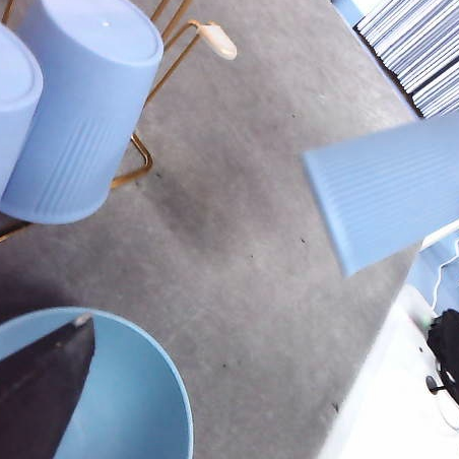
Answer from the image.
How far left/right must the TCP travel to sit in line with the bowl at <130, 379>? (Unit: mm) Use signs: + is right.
-78

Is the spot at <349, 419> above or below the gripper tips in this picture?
below

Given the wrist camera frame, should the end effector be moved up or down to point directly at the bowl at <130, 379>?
down

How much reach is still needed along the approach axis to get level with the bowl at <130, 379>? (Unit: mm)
104

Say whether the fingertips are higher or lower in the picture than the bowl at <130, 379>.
higher

